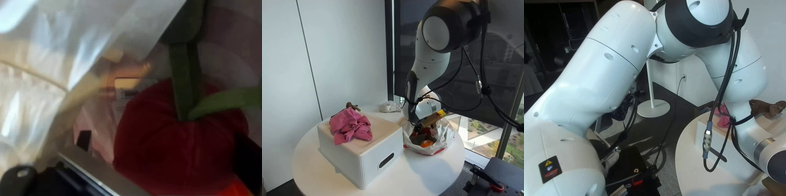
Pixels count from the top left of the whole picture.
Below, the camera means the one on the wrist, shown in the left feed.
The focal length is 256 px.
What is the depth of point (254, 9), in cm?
14.4
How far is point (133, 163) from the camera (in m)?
0.15
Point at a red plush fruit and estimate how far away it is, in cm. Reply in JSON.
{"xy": [181, 141], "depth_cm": 14.6}
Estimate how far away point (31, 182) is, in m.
0.10
